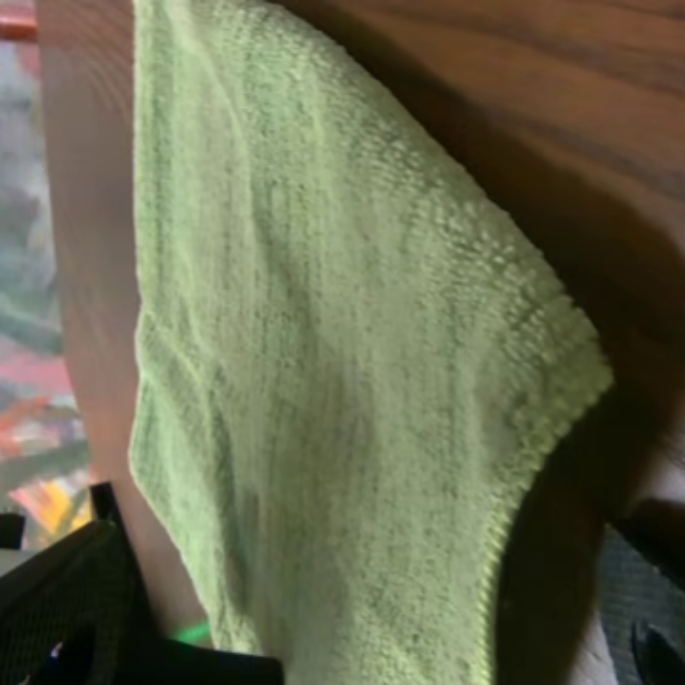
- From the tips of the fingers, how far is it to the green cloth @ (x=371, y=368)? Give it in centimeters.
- 5.3 centimeters
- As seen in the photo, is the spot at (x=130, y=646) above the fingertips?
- no
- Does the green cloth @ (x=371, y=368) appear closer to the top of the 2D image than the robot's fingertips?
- yes
